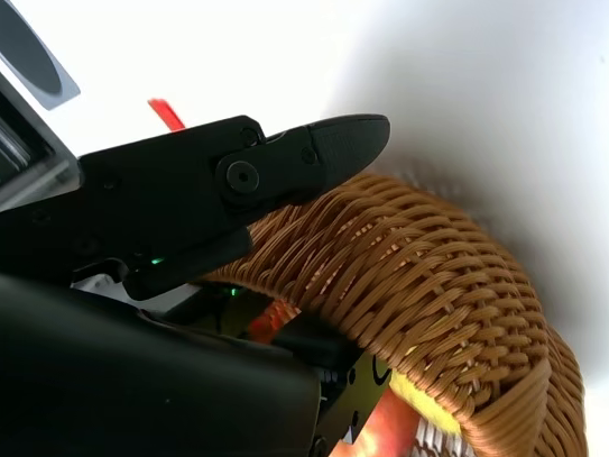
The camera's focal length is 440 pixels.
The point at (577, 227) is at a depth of 0.171 metres.
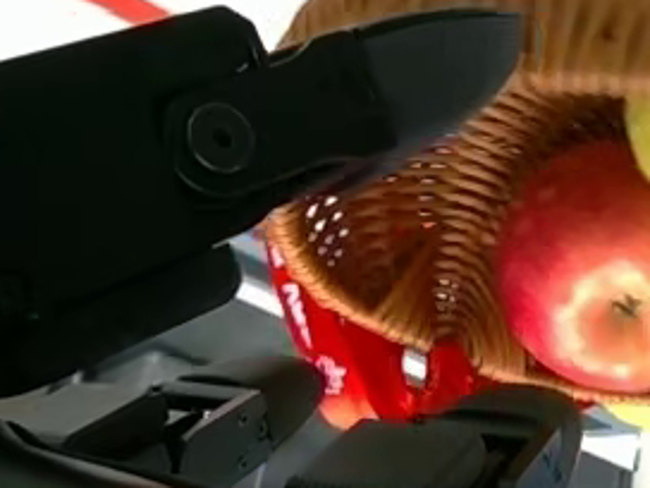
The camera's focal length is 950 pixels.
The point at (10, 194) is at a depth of 0.100 metres.
